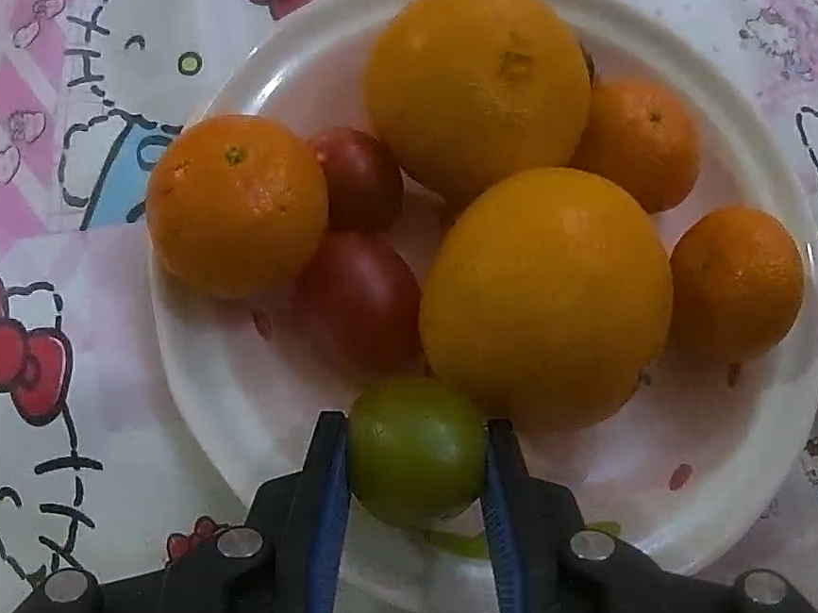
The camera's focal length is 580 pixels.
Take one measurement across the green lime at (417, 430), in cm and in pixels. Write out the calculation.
Real size ≈ 3.2 cm
Opposite edges: (417, 375), (417, 529)
Apparent size = 529 − 375 = 154 px
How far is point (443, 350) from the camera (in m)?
0.125
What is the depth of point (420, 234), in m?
0.166
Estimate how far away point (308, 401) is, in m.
0.146
